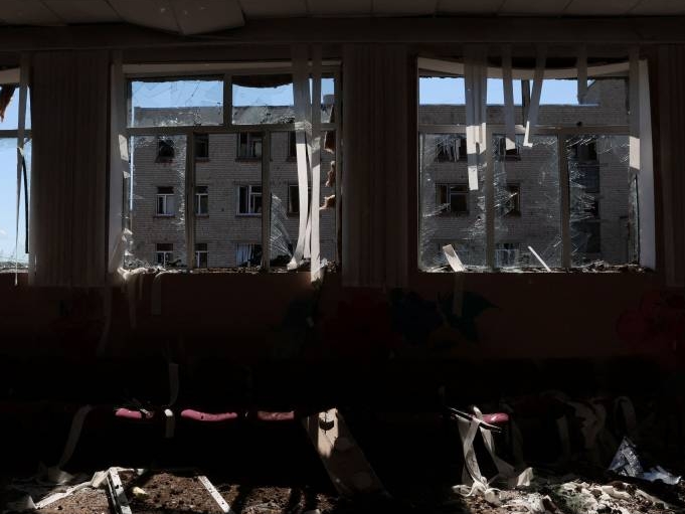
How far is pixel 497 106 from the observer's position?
19.6 ft

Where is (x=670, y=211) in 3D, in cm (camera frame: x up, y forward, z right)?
(35, 555, 255)

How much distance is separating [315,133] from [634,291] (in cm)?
281

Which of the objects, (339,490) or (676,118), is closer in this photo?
(339,490)

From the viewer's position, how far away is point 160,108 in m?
5.99

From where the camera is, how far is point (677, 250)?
5.56 meters

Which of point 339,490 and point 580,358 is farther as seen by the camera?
point 580,358

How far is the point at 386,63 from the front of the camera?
560cm

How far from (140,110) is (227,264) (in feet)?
5.01

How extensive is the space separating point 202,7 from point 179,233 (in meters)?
1.84

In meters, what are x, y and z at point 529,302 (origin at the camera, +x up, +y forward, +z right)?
(-0.36, 5.61, 1.48)

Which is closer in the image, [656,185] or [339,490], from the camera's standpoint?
[339,490]

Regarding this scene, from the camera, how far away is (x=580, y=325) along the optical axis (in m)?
5.62

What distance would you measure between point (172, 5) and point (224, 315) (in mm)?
2406

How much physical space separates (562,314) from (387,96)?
2214 millimetres

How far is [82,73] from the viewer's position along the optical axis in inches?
227

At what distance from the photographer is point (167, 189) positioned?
19.7 feet

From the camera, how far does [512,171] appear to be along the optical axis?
5855 mm

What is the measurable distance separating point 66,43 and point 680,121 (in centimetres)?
499

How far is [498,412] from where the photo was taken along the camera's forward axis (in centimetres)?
478

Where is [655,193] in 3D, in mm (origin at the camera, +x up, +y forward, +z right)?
(506, 5665, 2488)
